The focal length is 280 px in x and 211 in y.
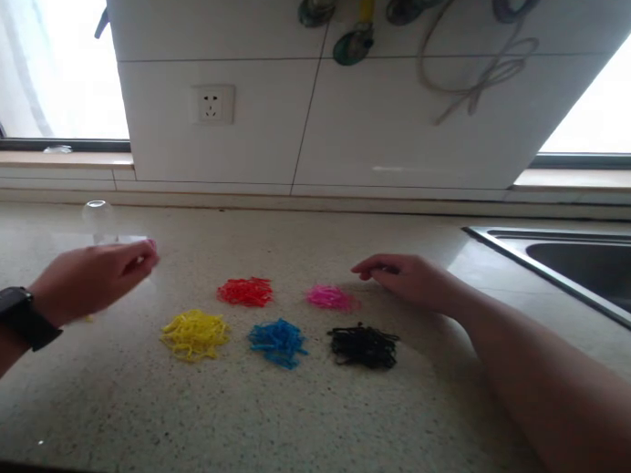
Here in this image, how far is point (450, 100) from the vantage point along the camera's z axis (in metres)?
0.600

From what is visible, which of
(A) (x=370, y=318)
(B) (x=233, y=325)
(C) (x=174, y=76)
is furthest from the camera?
(C) (x=174, y=76)

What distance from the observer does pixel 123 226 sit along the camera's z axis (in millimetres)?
485

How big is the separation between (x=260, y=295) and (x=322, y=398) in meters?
0.152

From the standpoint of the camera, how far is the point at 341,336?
354mm

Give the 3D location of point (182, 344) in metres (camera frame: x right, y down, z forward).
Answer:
(-0.137, 0.157, 0.282)

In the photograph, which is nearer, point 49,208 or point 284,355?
point 284,355

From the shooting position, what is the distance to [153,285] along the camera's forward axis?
0.360 meters

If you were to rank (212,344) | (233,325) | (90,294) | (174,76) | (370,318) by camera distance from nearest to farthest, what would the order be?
(90,294)
(212,344)
(233,325)
(370,318)
(174,76)

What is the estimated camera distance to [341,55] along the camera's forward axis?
509 mm

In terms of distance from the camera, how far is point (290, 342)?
0.321m

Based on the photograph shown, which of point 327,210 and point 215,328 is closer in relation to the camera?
point 215,328

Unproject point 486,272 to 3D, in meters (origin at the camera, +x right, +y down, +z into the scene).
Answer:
(0.246, 0.074, 0.576)

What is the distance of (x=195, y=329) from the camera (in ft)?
0.978

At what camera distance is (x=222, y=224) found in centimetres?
56.9

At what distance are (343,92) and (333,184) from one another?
0.230 meters

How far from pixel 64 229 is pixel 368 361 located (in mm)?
573

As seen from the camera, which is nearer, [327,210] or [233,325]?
[233,325]

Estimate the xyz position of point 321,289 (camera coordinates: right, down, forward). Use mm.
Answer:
(4, 95, 421)

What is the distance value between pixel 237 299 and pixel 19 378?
0.831ft

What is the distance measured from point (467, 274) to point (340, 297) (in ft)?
0.799

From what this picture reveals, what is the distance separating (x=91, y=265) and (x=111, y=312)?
130mm

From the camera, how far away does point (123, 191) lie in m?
0.563
